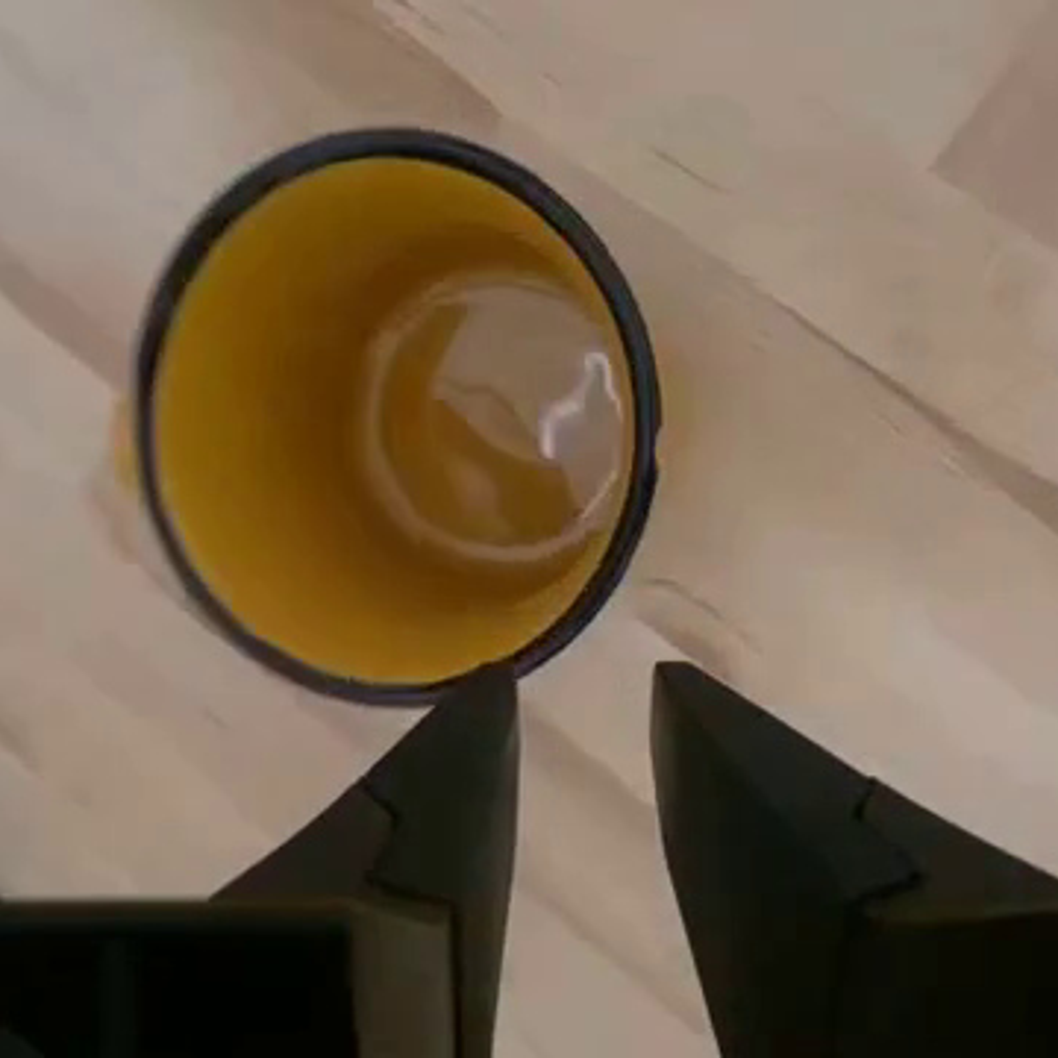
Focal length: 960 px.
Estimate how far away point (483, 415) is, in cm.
28.0
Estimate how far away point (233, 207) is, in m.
0.193
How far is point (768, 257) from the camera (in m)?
0.254
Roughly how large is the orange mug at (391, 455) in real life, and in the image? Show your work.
True size ~ 11.1 cm
Edge pixels: (371, 701), (419, 130)
Size in the image = sqrt((419 - 371)**2 + (701 - 130)**2) = 573 px
